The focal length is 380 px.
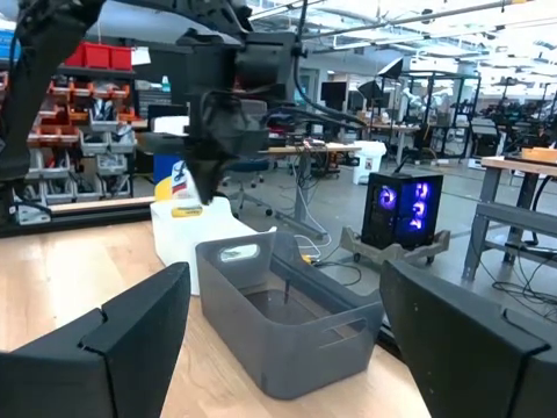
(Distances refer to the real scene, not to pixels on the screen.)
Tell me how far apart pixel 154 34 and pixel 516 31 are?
15.448ft

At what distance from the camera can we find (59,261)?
540 mm

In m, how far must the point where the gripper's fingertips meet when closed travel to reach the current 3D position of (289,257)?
0.39

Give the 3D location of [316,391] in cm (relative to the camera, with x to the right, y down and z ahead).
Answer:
(3.3, 16.5, 33.8)

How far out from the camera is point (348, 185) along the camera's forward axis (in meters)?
4.91

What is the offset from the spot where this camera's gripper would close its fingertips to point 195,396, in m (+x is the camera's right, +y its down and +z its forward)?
(-0.074, 0.144, 0.206)

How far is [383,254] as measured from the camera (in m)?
2.51

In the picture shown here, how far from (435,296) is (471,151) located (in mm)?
5458

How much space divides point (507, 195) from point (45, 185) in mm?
2998

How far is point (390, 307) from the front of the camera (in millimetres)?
101

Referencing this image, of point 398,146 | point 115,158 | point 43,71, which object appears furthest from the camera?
point 398,146

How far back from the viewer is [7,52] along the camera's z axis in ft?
5.91

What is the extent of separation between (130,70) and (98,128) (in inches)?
15.78

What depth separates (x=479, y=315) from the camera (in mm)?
72

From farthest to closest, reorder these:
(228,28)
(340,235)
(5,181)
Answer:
1. (340,235)
2. (5,181)
3. (228,28)

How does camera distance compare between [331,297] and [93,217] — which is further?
[93,217]

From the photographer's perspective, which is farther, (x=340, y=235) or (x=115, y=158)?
(x=340, y=235)

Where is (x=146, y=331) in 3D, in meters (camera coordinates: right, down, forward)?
(-0.026, 0.024, 0.070)

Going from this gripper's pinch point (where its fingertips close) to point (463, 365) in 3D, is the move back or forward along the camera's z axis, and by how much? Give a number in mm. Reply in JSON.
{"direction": "back", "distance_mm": 36}

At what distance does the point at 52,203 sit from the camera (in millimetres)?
1943

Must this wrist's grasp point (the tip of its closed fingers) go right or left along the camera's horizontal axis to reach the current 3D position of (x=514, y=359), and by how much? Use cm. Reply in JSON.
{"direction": "right", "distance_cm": 3.6}

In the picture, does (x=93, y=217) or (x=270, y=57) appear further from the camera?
(x=93, y=217)

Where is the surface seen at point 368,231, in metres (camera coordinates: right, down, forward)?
(0.611, 0.156, 2.616)

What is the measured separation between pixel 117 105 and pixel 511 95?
490.5 cm

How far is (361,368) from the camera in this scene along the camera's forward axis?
14.37 inches

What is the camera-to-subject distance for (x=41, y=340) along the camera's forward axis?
57 mm

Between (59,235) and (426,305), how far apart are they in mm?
704
